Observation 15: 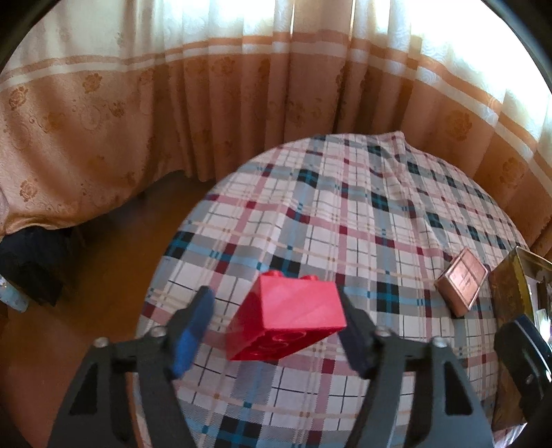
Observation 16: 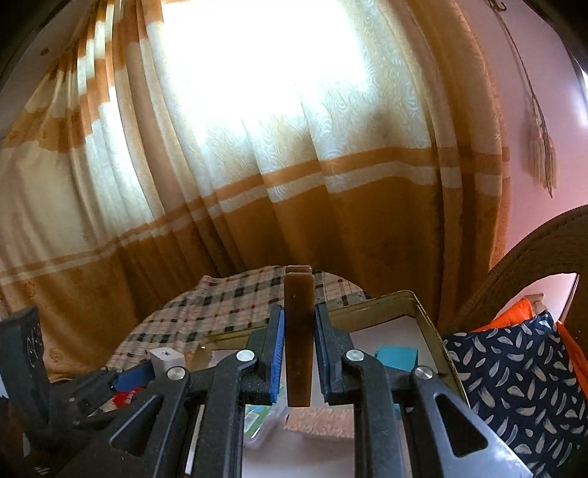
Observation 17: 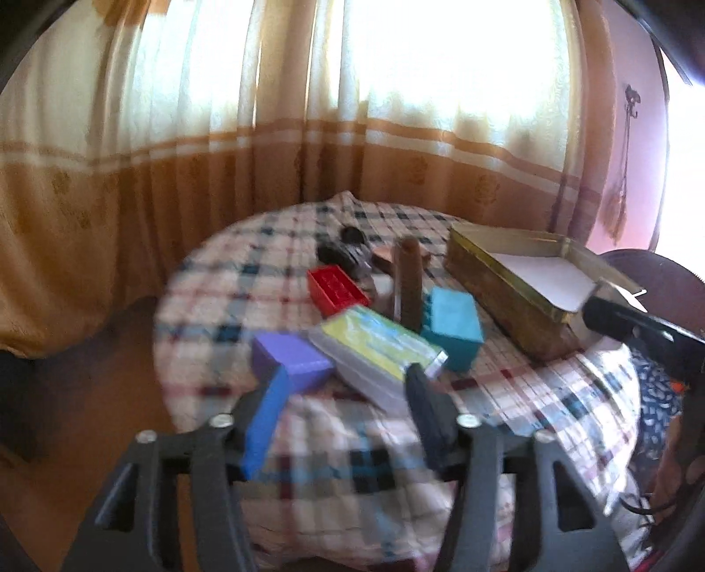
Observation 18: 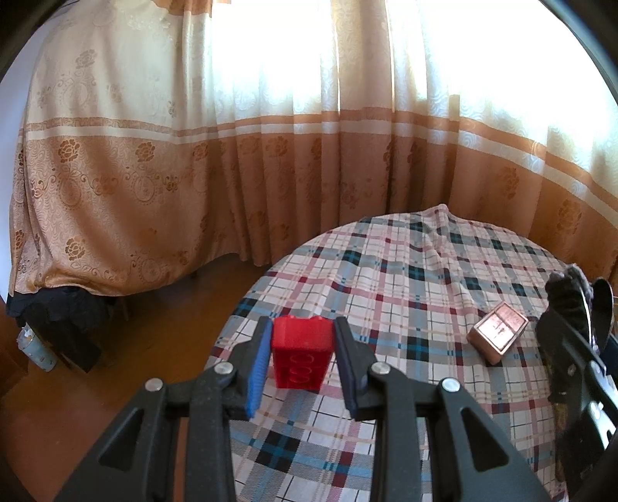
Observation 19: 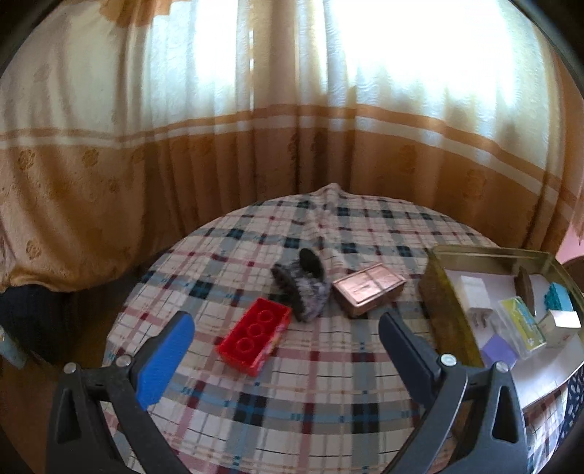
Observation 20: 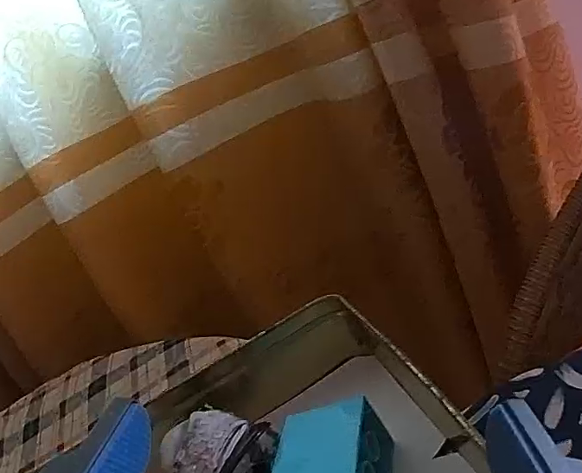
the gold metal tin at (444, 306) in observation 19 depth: 15.6 centimeters
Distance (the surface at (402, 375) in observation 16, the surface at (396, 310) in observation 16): 19.6 centimeters
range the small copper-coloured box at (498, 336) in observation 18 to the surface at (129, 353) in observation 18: 118.8 centimeters
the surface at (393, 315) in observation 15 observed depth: 12.4 centimeters
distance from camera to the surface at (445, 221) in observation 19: 34.1 centimeters
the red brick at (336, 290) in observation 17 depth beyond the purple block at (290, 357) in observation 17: 8.0 centimeters
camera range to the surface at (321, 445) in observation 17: 11.9 centimeters
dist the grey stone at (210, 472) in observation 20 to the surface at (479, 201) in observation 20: 31.5 centimeters
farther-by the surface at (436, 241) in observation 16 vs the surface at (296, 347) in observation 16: 26.6 centimeters
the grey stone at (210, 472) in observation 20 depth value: 19.9 centimeters
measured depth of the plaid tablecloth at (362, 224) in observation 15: 17.5 centimeters
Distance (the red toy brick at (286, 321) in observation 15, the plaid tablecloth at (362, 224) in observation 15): 14.3 centimeters
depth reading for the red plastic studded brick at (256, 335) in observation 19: 15.9 centimeters
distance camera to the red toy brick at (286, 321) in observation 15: 6.0 centimeters
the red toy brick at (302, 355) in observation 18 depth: 11.2 centimeters
